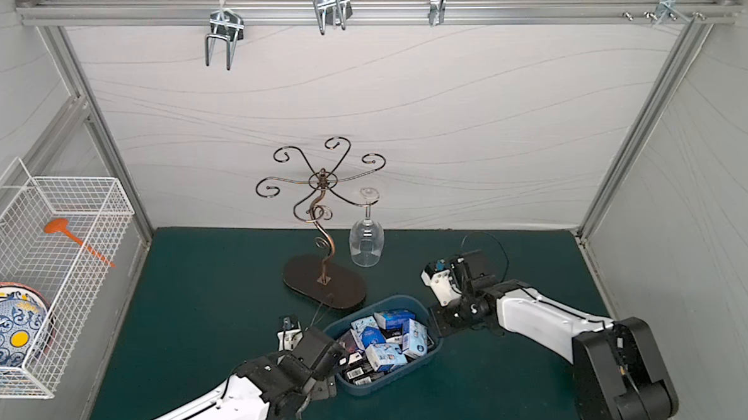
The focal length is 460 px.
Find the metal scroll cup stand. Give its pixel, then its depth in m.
(326, 279), 1.111 m
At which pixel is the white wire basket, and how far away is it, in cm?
(10, 304), 63.1 cm
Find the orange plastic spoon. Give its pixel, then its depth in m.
(58, 225), 0.794 m
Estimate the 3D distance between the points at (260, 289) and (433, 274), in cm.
46.5
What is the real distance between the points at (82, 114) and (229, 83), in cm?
30.1
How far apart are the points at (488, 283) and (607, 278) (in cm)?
59.4
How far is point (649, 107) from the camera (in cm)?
97.5
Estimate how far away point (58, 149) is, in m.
0.85
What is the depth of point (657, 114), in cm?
97.9
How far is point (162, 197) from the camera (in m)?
1.17
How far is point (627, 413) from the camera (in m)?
0.52
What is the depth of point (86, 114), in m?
0.95
